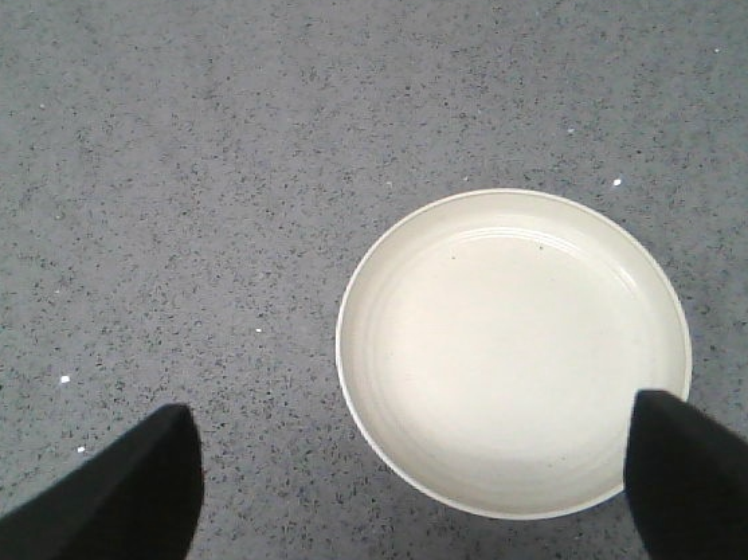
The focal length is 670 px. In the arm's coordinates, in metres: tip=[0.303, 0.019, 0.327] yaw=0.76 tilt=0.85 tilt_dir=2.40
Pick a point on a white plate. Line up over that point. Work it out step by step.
White plate: at (505, 321)
Going straight down, the gripper lands at: (438, 553)
Gap right in the image ~ 0.042 m
Gap up in the image ~ 0.124 m
Image right, in the arm's axes = (cos(yaw), sin(yaw)) = (cos(0.76), sin(0.76)) = (0.725, 0.689)
Image up, in the arm's axes = (-sin(yaw), cos(yaw)) = (-0.689, 0.725)
Move = gap right * image right + gap up * image up = 0.042 * (0.725, 0.689) + 0.124 * (-0.689, 0.725) = (-0.055, 0.119) m
New position = tip + move = (0.303, 0.019) + (-0.055, 0.119) = (0.248, 0.138) m
Distance to move = sqrt((-0.055)**2 + 0.119**2) = 0.131 m
Already lined up (within 0.02 m)? 0.131 >= 0.02, so no
